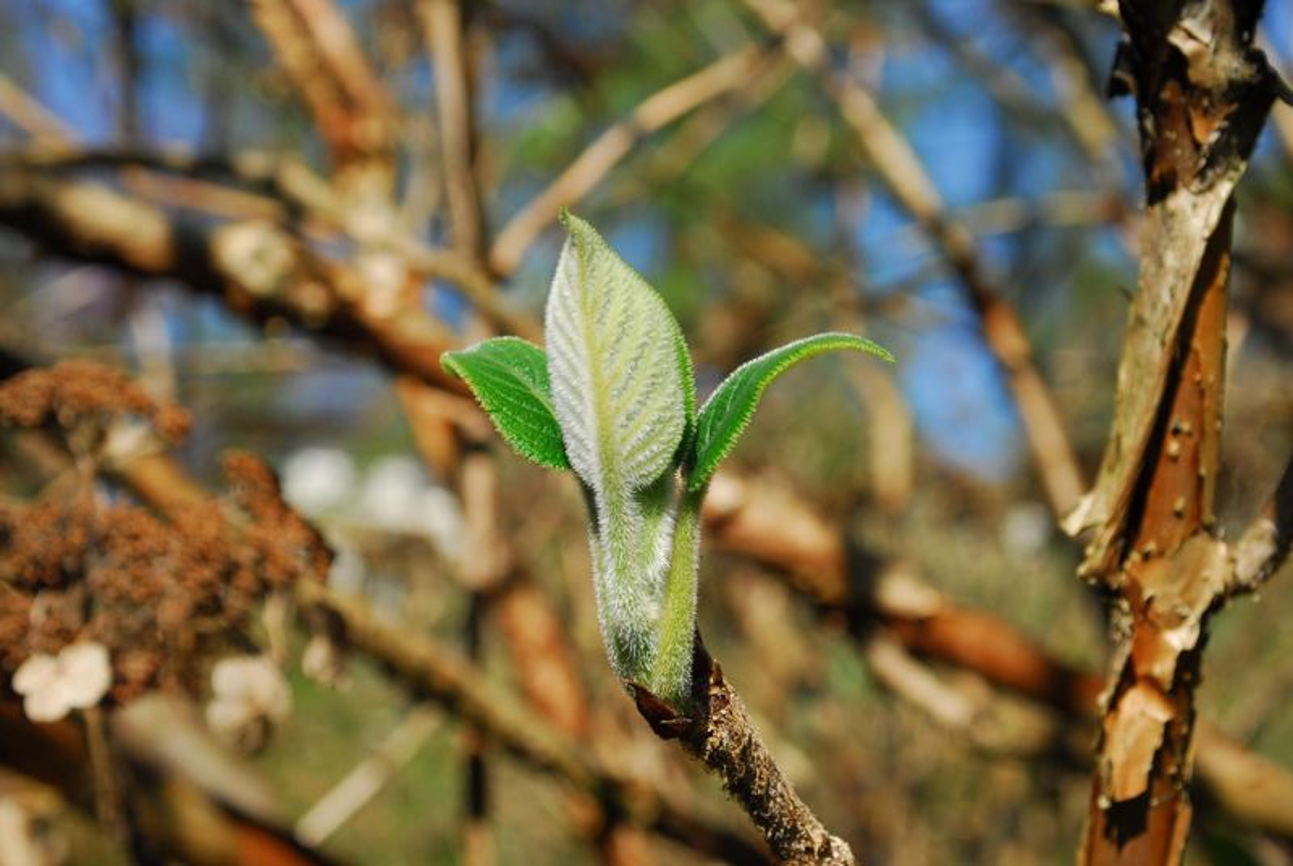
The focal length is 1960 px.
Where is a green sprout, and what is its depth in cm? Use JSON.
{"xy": [626, 441], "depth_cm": 23.1}
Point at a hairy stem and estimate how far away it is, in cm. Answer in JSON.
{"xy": [679, 608], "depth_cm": 23.2}
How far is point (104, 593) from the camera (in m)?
0.343
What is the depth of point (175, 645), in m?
0.349
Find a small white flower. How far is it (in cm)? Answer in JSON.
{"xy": [63, 681], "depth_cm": 32.3}
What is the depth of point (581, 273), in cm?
22.7
